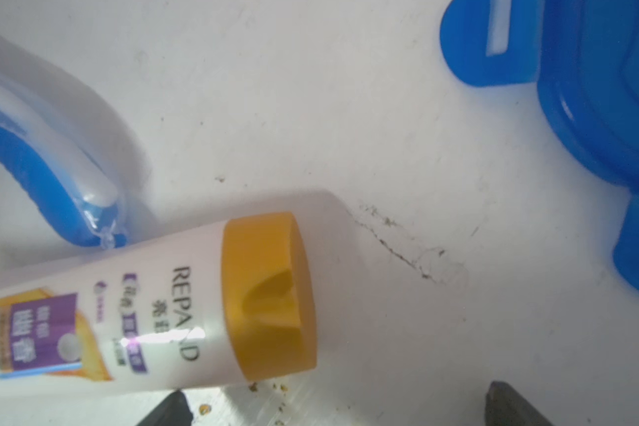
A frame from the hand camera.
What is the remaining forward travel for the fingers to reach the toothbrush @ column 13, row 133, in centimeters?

The toothbrush @ column 13, row 133 is 4.3 centimeters ahead.

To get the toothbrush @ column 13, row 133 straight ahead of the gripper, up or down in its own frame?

Shift up.

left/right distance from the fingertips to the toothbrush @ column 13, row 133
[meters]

My estimate is 0.099 meters to the left.

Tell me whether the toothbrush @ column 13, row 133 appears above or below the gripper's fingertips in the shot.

In the shot, the toothbrush @ column 13, row 133 is above the gripper's fingertips.

